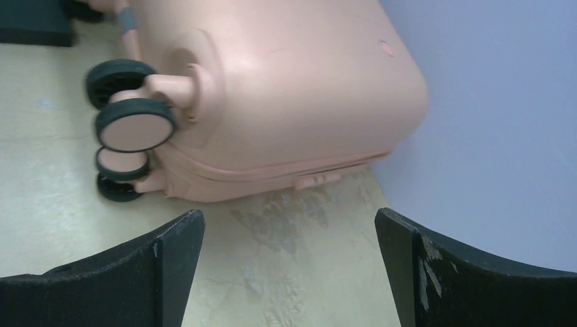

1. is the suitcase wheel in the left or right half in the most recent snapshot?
Left
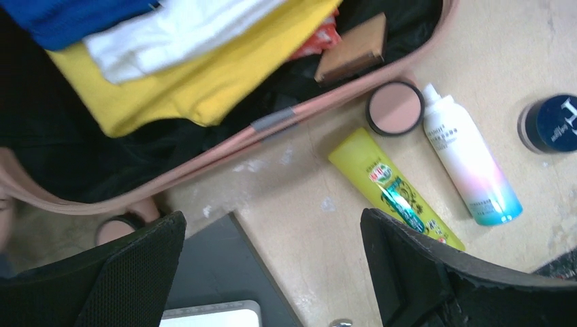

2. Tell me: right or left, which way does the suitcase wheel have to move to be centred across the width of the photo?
Left
